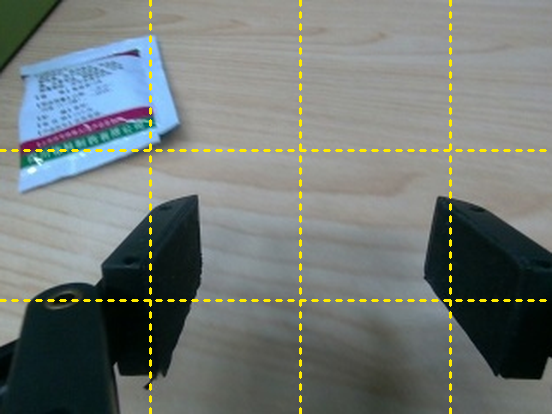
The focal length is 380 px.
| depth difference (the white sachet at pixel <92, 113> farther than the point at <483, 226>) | 8.6 cm |
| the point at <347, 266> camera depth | 13.1 cm |
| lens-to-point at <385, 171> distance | 15.4 cm |
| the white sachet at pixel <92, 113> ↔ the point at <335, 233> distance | 11.8 cm |
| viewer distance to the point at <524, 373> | 7.1 cm |
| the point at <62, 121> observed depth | 16.5 cm |
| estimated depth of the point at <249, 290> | 12.7 cm |
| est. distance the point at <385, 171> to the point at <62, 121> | 14.2 cm |
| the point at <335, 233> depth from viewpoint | 13.9 cm |
